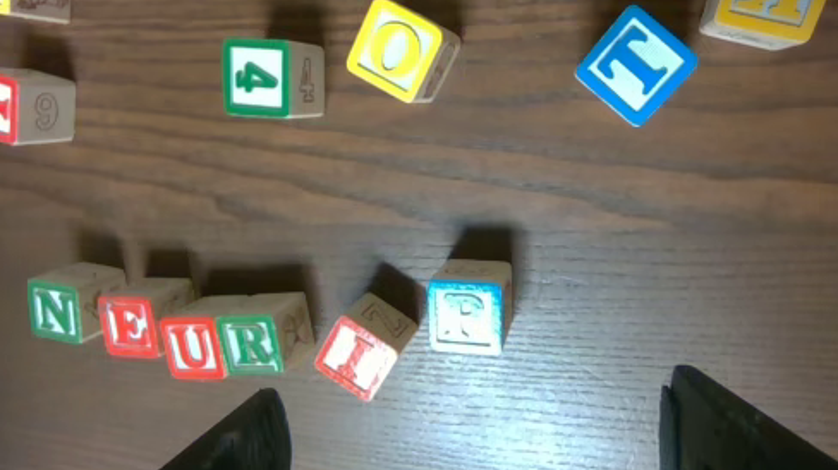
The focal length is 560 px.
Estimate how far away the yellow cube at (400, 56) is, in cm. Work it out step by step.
Real size ≈ 2.9 cm
Edge pixels: (384, 89), (421, 17)
Size in the image = sqrt((421 - 384)^2 + (89 - 17)^2) = 81 px
Distance = focal length * real size / size in the image = 560 * 2.9 / 81 = 20.0 cm
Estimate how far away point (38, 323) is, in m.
0.27
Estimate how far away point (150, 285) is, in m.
0.28
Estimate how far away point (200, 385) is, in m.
0.30
